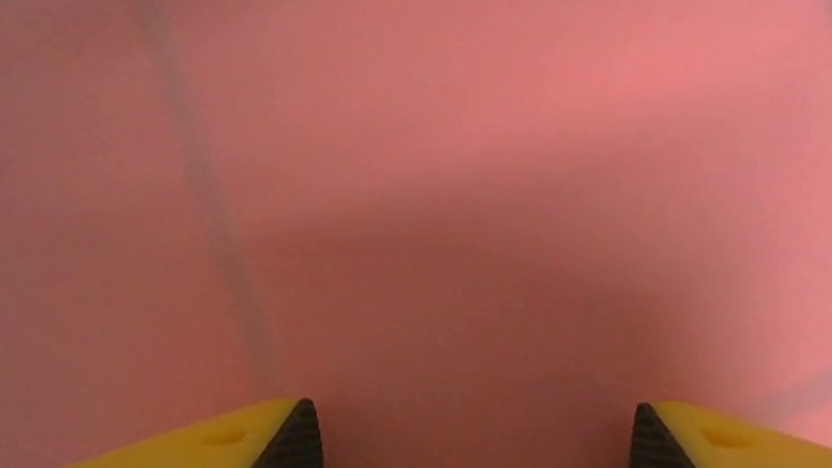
Question: Is moving up or moving down in the wrist cam view what aims the gripper at the sheet at (489, 105)? Reply in plain English.
Answer: As shown by the wrist cam, the gripper reaches the sheet at (489, 105) in aim by moving up.

Question: how far do the fingers have to go forward to get to the sheet at (489, 105)
Reply in plain English.
Answer: The remaining forward travel before the fingers are even with the sheet at (489, 105) is 0.029 metres.

Question: How far must I translate sideways so my jaws align with the sheet at (489, 105)? Reply in plain English.
Answer: Centering the tool tip on the sheet at (489, 105) calls for a sideways translation of 0.002 metres to the right.

